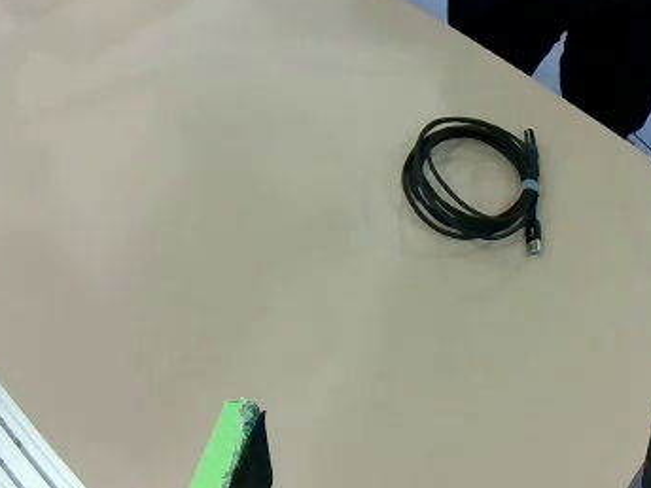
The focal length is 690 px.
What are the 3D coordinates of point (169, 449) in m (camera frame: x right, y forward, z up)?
(-0.128, 0.523, -0.162)

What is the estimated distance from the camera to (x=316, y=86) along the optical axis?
70.3 centimetres

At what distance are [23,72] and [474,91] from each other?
509mm

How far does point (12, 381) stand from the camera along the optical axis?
0.550m

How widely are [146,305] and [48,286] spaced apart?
3.93 inches

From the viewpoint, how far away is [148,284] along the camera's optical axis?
59.3 centimetres

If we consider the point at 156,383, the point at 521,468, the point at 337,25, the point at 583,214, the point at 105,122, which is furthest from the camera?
the point at 337,25

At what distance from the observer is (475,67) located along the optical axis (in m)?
0.716

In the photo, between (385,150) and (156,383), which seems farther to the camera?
(385,150)

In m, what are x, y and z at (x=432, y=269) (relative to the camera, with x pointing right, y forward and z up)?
(0.093, 0.597, -0.022)

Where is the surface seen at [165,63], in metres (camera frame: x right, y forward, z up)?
(-0.179, 0.723, 0.195)

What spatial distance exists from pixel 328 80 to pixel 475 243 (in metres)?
0.239

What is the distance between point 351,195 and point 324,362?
164 millimetres

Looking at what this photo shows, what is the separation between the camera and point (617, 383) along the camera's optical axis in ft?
1.774

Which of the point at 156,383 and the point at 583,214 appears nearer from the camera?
the point at 156,383

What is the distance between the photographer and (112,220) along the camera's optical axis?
24.65 inches

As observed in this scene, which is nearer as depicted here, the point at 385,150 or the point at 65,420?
the point at 65,420

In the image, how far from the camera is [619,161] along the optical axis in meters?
0.654

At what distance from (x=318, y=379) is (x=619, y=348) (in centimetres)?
26.2

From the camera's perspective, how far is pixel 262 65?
718 millimetres

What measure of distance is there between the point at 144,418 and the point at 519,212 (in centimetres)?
37.3

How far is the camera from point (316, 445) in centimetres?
52.3

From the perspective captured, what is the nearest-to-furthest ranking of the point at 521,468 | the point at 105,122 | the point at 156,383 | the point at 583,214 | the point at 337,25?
the point at 521,468 → the point at 156,383 → the point at 583,214 → the point at 105,122 → the point at 337,25
